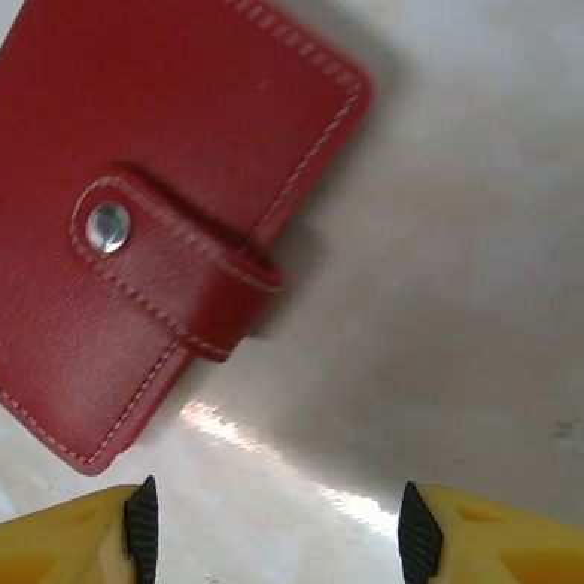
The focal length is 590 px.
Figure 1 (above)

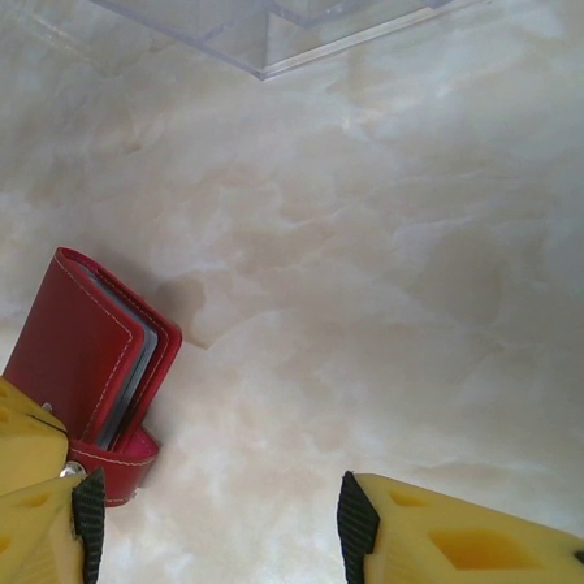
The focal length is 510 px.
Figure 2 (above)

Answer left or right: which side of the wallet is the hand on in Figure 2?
right

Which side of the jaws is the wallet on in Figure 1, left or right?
left

